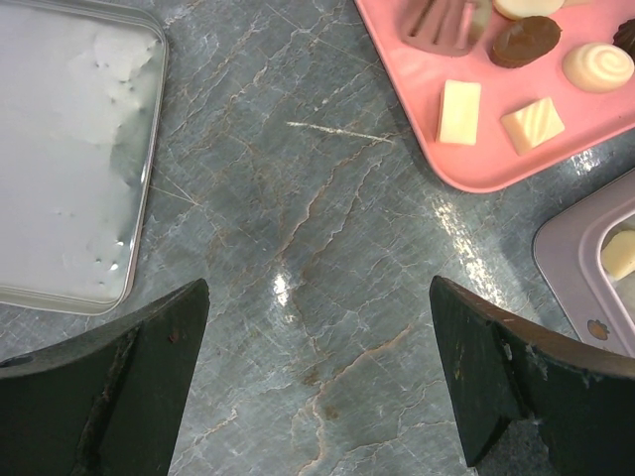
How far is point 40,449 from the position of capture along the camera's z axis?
0.063m

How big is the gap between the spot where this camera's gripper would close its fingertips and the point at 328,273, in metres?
0.095

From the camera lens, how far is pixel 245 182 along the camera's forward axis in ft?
0.794

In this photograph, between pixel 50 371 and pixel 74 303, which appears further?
pixel 74 303

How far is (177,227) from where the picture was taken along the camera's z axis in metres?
0.243

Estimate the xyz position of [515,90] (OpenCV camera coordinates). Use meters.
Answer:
(0.119, -0.092, 0.238)

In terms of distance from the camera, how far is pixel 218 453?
248mm

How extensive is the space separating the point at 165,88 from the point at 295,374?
196 millimetres

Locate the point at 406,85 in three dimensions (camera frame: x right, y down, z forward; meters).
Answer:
(0.051, -0.094, 0.236)

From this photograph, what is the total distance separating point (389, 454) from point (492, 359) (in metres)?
0.189

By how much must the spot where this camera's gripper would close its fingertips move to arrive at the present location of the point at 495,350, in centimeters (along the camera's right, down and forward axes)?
(4.4, 0.8, -5.5)

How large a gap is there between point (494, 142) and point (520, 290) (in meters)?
0.094

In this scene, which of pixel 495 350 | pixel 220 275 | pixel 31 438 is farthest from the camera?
pixel 220 275

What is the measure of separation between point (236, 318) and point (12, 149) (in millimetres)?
174

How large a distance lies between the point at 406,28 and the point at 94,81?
192 millimetres

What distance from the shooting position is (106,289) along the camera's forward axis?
0.795 feet

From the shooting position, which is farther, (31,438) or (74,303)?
(74,303)

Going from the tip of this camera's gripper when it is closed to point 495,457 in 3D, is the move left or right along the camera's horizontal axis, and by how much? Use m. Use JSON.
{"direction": "right", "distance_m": 0.044}

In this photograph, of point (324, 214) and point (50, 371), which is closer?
point (50, 371)

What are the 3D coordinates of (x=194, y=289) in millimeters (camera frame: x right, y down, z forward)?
(-45, 17, 135)

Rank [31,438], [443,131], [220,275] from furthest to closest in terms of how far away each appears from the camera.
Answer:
1. [220,275]
2. [443,131]
3. [31,438]

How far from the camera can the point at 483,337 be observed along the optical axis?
0.101m

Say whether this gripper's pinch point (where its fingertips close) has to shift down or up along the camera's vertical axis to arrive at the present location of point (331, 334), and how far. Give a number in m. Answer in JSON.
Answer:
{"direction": "down", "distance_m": 0.041}

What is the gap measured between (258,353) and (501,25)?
0.253m

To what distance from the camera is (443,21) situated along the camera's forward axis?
0.226 metres

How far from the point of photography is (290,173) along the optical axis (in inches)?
9.52

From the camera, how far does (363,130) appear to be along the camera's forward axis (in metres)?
0.241
